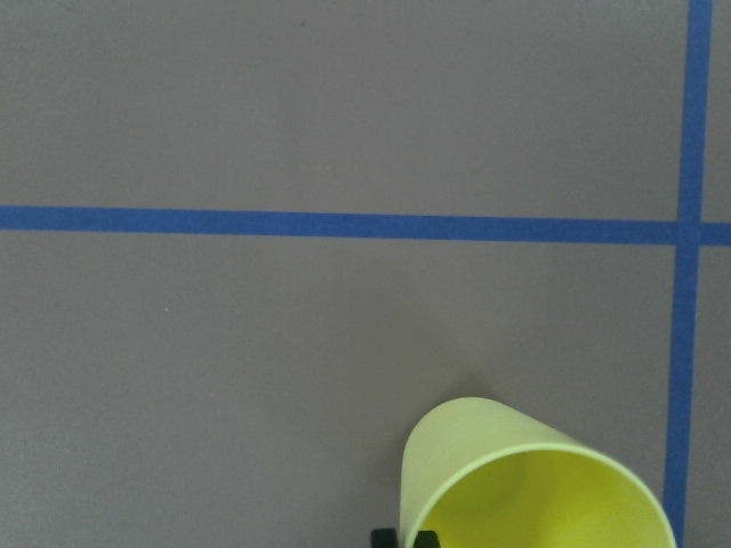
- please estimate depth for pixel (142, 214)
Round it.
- The camera is separated from pixel (142, 214) by 22 cm.
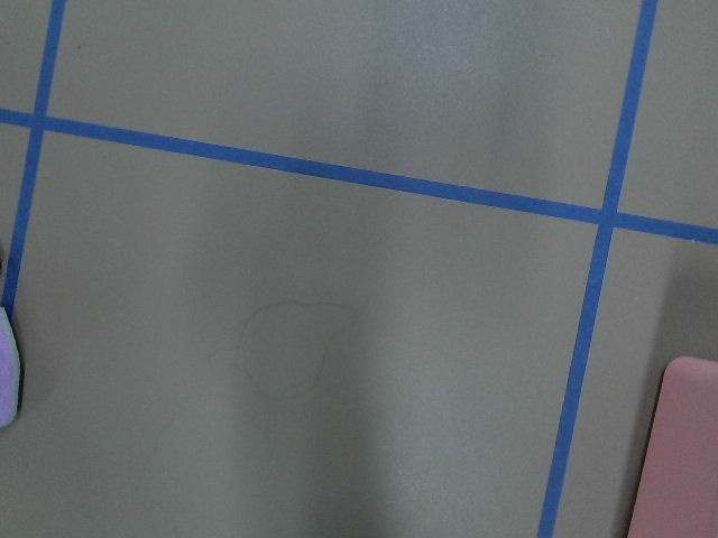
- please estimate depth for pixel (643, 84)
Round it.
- The camera is separated from pixel (643, 84) by 34 cm.
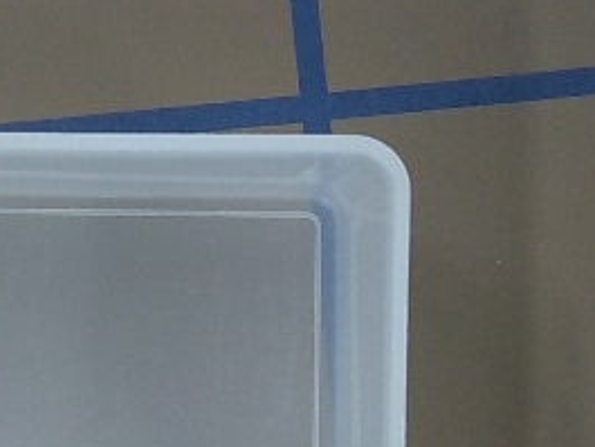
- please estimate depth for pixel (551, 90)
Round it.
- The camera is separated from pixel (551, 90) by 38 cm.
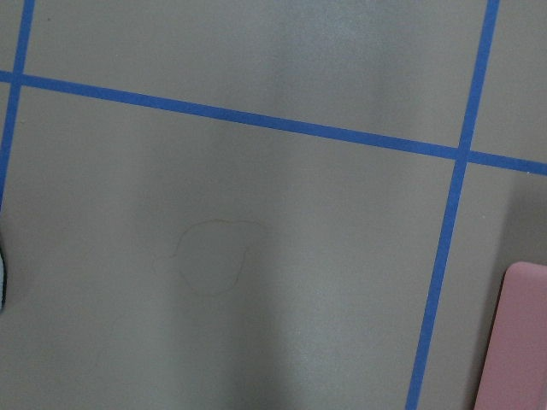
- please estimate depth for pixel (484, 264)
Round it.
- The camera is separated from pixel (484, 264) by 34 cm.
